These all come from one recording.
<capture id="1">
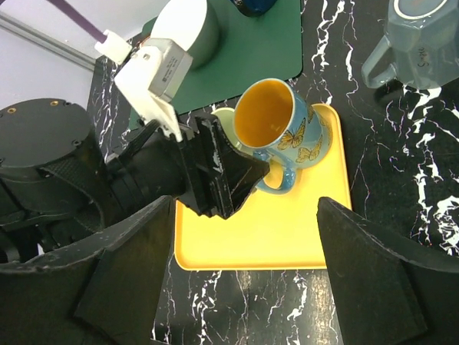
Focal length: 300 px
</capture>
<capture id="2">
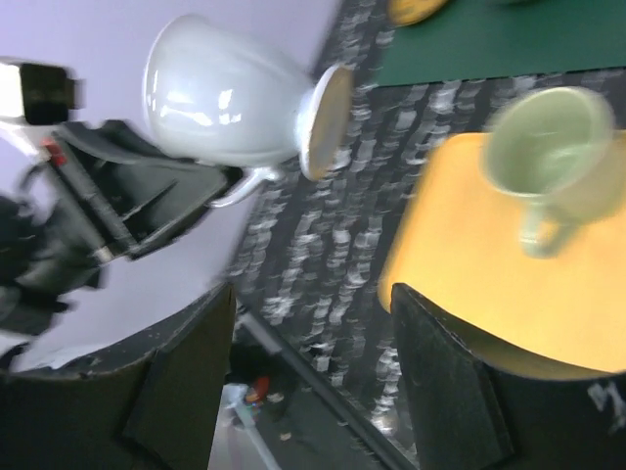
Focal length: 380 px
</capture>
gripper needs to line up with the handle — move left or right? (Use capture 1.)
Right

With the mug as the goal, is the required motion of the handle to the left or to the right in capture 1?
Left

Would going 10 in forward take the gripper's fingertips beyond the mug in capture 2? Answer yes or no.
Yes

